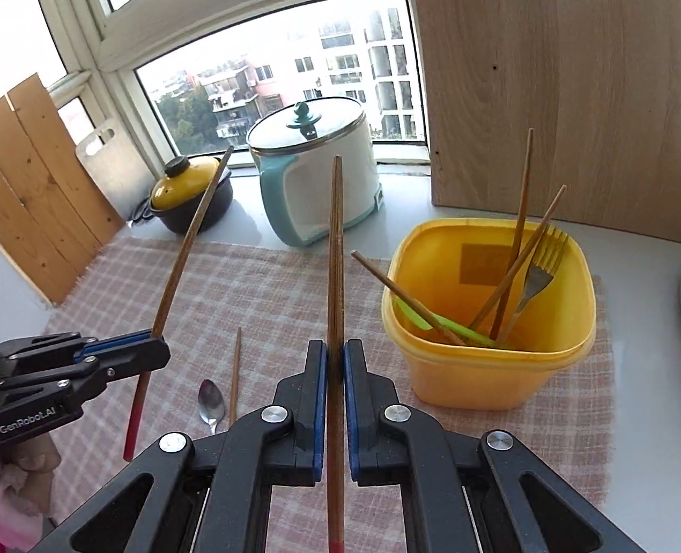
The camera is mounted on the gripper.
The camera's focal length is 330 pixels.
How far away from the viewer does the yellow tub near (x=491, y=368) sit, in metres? Depth: 0.171 metres.
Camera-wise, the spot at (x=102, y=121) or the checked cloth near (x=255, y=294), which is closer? That's the checked cloth near (x=255, y=294).
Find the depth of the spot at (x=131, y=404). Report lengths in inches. Looks like 13.7 inches.
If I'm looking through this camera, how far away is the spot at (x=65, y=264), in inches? Somewhere near 21.1 inches.
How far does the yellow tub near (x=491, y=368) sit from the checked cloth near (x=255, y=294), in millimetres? roughly 327 millimetres
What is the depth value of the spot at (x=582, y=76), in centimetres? Around 25.8 centimetres.
